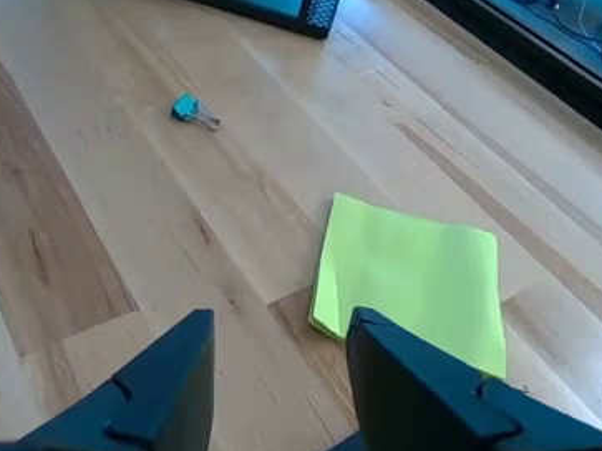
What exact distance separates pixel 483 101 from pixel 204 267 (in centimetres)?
22.9

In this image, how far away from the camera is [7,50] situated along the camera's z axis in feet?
0.876

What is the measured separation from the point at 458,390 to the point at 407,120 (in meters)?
0.261

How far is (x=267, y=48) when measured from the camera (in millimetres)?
333

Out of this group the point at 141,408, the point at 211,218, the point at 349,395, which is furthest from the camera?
the point at 211,218

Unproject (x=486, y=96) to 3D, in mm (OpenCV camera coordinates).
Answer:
(115, -81, 360)

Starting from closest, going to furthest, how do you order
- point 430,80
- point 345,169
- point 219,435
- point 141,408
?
point 141,408 < point 219,435 < point 345,169 < point 430,80

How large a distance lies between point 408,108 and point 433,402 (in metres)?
0.274

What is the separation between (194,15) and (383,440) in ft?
1.015

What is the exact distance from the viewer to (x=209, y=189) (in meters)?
0.240

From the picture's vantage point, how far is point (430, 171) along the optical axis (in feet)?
0.956

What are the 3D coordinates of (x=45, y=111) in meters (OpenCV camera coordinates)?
(-0.121, -0.054, 0.245)

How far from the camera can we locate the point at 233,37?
0.332 metres

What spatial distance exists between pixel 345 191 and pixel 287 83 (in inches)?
3.39

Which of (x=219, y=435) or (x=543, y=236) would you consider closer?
(x=219, y=435)

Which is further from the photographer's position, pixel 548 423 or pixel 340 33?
pixel 340 33

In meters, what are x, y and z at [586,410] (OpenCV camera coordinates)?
(0.107, 0.071, 0.217)

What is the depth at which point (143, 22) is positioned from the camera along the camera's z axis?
0.318m

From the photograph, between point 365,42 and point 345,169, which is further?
point 365,42

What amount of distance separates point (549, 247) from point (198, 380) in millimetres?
238

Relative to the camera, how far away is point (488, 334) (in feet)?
0.722

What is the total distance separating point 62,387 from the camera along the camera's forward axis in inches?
6.45

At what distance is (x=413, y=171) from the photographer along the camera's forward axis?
288 millimetres
